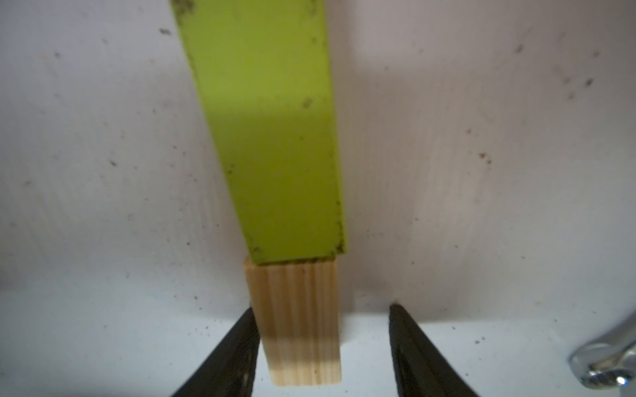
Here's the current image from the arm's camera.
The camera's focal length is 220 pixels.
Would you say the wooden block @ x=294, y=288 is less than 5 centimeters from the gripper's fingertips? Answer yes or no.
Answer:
yes
